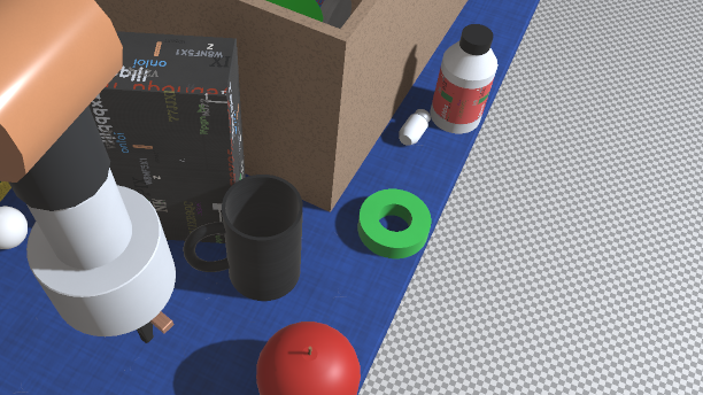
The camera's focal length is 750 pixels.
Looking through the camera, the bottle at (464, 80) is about 75.0 cm away.
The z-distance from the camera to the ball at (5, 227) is 65.8 cm.
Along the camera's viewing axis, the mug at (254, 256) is 61.4 cm out.
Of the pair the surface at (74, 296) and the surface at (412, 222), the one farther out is the surface at (412, 222).
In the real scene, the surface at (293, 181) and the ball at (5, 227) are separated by 26.8 cm, point to point.
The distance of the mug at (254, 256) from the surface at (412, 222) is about 17.3 cm.
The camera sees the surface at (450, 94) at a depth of 77.1 cm.
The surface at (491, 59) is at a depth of 75.0 cm.
